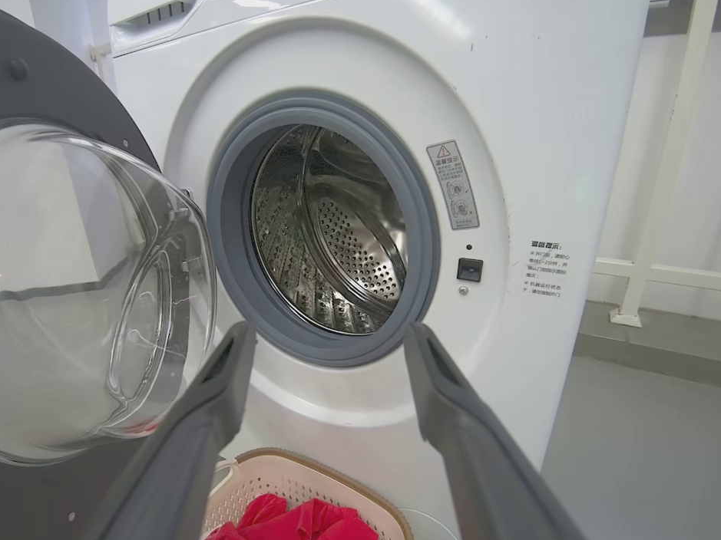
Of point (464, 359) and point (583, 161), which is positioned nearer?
point (583, 161)

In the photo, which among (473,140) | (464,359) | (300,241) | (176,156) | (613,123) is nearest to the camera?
(613,123)

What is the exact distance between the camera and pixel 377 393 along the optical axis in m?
0.476

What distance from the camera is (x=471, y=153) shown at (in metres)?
0.338

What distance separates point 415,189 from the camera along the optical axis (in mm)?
370

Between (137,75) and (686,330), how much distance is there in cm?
134.5

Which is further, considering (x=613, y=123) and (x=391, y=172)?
(x=391, y=172)

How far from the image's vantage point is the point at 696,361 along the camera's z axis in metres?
0.954

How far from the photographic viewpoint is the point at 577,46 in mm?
274

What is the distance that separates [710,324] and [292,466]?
116.2 centimetres

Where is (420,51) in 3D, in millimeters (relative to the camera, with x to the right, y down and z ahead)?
(49, -181, 316)

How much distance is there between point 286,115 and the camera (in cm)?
40.1

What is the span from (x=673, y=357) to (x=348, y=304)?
80.9cm

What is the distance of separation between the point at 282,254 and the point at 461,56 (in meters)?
0.474

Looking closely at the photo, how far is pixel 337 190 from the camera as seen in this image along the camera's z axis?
30.38 inches

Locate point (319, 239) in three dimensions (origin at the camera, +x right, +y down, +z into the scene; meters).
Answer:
(-0.092, -0.067, 0.820)

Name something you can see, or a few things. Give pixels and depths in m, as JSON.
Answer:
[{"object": "washing machine", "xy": [365, 66], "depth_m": 0.351}, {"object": "white railing", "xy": [672, 149], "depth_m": 0.881}]

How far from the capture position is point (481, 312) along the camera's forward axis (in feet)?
1.258
